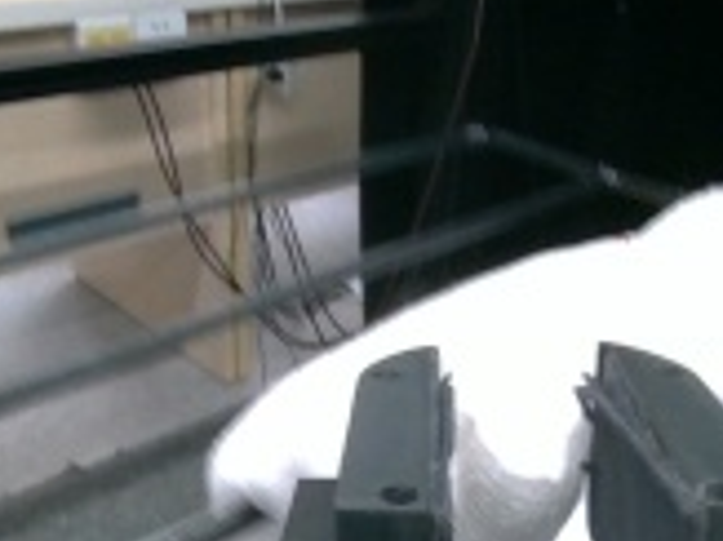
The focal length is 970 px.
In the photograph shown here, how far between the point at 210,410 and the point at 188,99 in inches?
21.44

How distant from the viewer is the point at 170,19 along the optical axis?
1454 mm

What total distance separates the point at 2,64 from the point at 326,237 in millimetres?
983

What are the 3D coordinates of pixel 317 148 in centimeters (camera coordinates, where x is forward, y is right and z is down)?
(173.4, -7.4, -21.0)

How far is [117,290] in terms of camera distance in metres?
2.04

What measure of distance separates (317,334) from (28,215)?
68.1cm

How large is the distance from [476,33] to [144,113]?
0.52 metres

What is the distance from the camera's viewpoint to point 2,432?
5.389ft

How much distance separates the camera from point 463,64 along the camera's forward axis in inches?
54.84

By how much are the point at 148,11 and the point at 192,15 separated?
0.244 feet

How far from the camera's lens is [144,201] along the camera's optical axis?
1.57 metres

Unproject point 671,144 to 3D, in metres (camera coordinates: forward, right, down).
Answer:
(1.370, 0.443, -0.178)

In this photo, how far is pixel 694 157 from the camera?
1.34m

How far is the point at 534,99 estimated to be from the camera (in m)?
1.49

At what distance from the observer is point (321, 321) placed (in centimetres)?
201.9

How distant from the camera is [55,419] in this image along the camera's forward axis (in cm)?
168.4

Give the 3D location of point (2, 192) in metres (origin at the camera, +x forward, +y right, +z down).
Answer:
(1.414, -0.506, -0.106)
